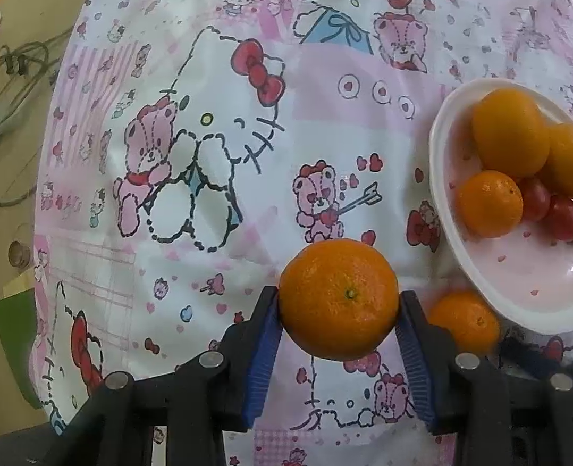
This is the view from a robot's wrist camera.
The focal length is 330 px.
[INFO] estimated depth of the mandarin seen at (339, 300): 99 millimeters
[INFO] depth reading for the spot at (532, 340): 173 millimeters
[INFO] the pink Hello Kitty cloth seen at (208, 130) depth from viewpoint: 170 millimeters
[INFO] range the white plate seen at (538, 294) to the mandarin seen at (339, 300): 174 millimeters
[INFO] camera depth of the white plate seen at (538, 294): 174 millimeters
